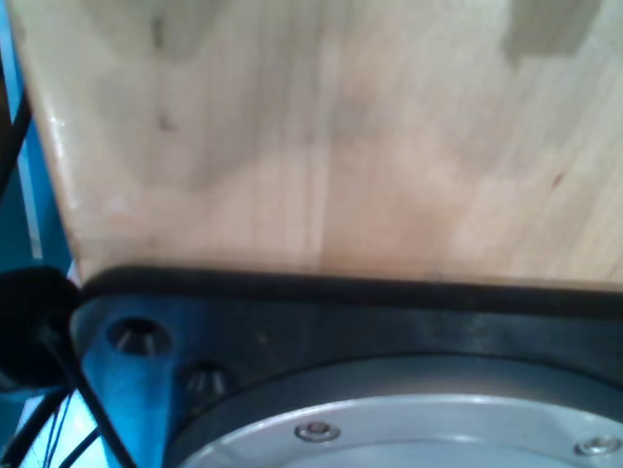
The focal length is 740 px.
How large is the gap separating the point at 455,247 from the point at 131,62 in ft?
0.205

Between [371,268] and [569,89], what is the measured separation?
0.151ft

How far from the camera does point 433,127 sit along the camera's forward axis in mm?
111

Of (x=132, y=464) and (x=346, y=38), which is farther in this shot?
(x=132, y=464)

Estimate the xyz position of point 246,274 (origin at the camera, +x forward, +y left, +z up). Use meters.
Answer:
(0.135, 0.012, -0.007)

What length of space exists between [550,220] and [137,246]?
0.071m

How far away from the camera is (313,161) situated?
0.115m

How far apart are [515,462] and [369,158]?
65 millimetres

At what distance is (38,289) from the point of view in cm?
14.8

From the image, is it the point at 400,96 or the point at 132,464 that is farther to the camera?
the point at 132,464

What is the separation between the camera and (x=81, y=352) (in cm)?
14.5

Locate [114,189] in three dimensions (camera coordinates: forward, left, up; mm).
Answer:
(120, 32, 7)

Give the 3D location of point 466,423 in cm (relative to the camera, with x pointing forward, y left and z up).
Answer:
(13.7, -2.9, -3.5)

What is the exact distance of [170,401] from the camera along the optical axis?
0.155 metres

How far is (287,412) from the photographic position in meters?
0.135

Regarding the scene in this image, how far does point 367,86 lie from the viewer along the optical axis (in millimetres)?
106

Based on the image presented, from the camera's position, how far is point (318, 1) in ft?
0.316

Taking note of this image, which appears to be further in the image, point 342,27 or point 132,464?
point 132,464

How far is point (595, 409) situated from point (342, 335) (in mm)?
47

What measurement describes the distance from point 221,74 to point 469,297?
0.063 metres

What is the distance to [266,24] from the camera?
9.9 cm
